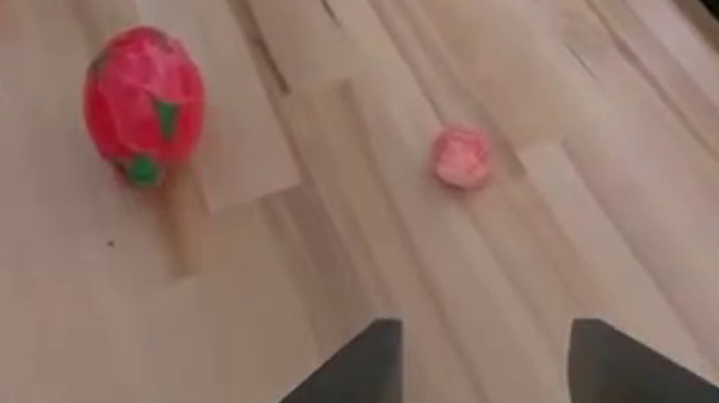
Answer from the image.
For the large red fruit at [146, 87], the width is 0.051m.
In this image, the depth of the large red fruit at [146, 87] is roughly 0.285m.
